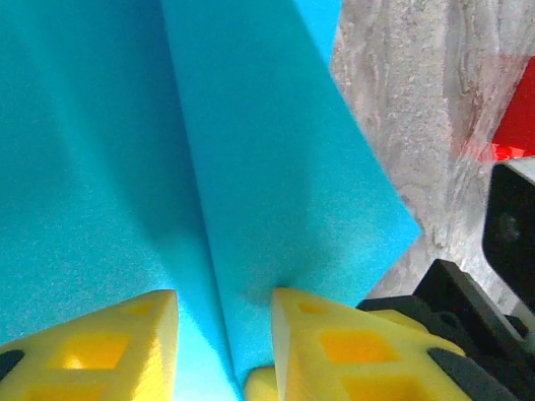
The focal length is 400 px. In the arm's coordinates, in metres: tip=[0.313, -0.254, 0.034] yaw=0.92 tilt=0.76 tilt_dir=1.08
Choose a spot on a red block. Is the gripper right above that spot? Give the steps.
Red block: at (516, 115)
Where the gripper would land: (188, 286)
Gap right in the picture ≈ 0.294 m
Gap up in the picture ≈ -0.001 m
Picture right, in the arm's axes = (cos(yaw), sin(yaw)) = (cos(0.92), sin(0.92)) = (0.606, 0.796)
Picture up, in the arm's axes = (-sin(yaw), cos(yaw)) = (-0.796, 0.606)
Move = gap right × picture right + gap up × picture up = 0.294 × (0.606, 0.796) + (-0.001) × (-0.796, 0.606) = (0.179, 0.233) m
Goal = tip + move = (0.313, -0.254) + (0.179, 0.233) = (0.492, -0.021) m
Distance to move = √(0.179² + 0.233²) = 0.294 m
Lined up (within 0.02 m)? 0.294 ≥ 0.02, so no
